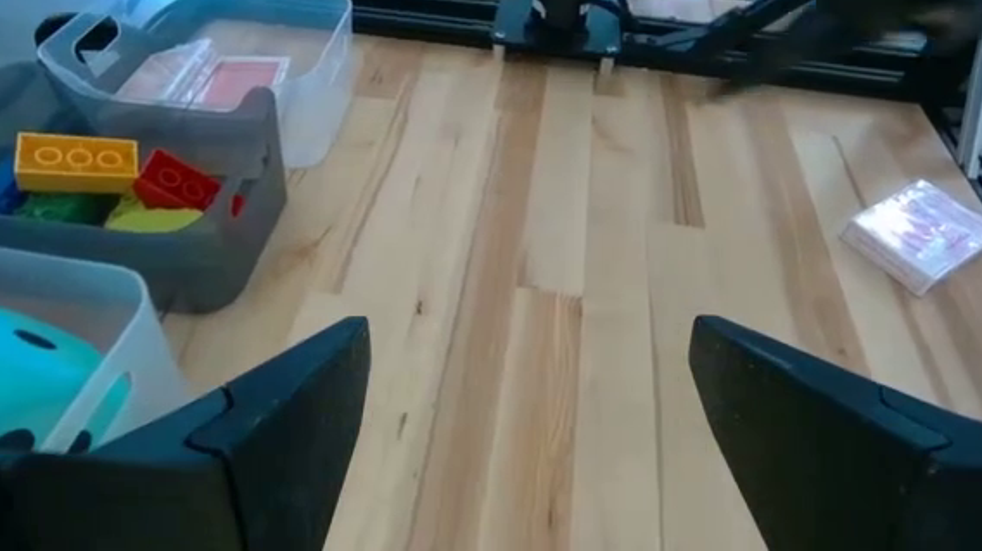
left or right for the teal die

Left.

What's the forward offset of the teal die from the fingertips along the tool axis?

Around 0.092 m.

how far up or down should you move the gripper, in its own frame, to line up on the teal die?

0.065 m down.

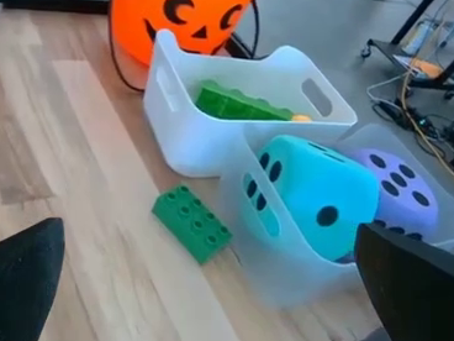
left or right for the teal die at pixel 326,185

Right.

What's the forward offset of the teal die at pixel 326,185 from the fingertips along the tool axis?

Around 0.175 m.

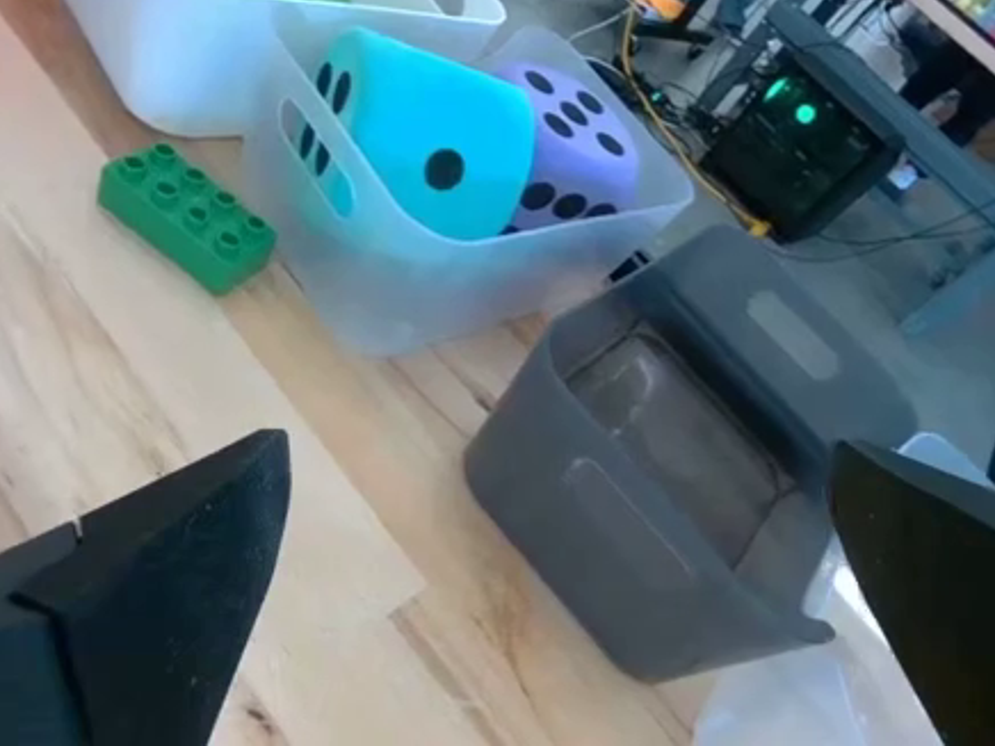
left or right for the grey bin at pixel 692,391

Right.

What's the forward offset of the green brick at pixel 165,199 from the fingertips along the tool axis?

Around 0.193 m.

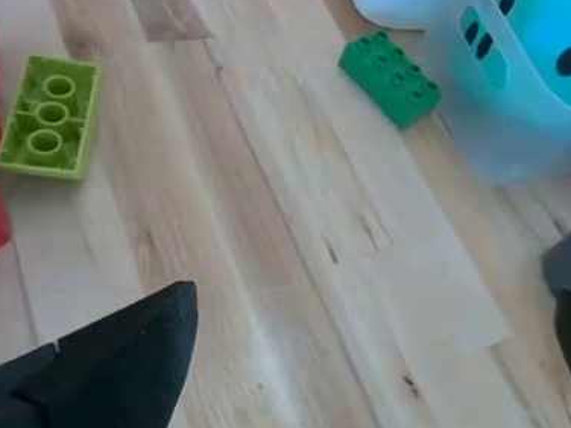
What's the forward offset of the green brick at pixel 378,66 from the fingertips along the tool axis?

Around 0.229 m.

